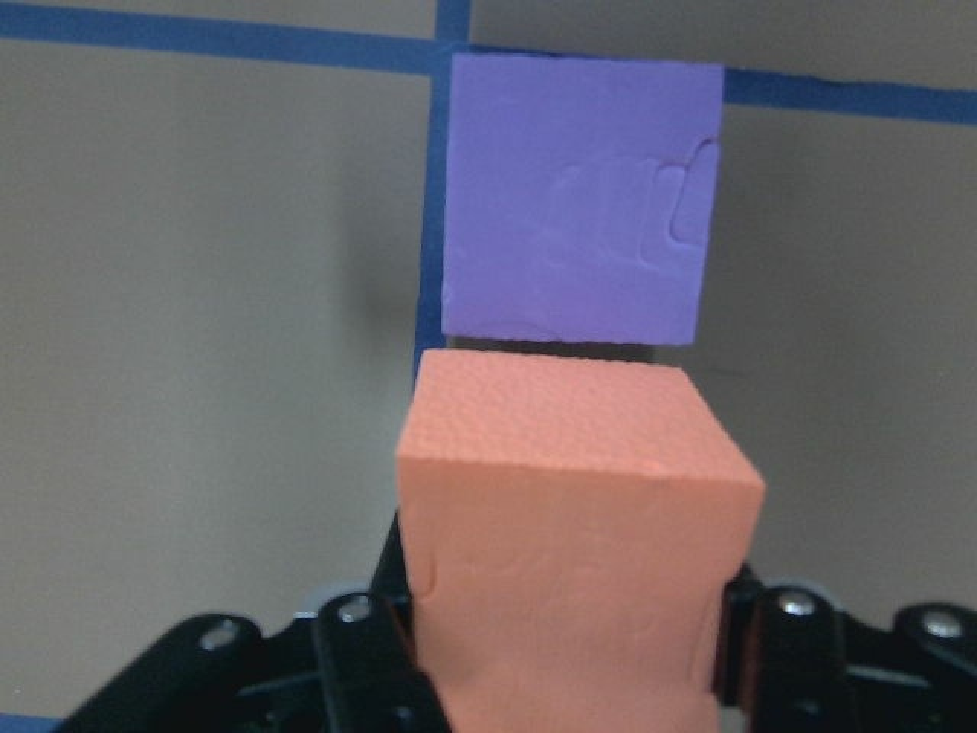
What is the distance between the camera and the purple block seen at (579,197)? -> Around 16 cm.
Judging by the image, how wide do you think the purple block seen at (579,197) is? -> Around 6 cm.
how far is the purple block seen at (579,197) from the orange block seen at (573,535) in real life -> Around 7 cm.
